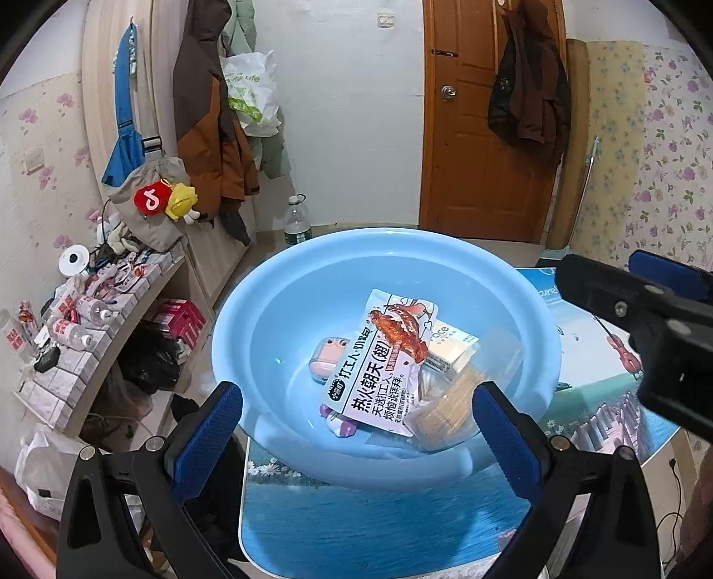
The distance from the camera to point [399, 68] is 109 centimetres.
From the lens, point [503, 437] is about 8 centimetres away.
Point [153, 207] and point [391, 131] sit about 120 centimetres from each other.
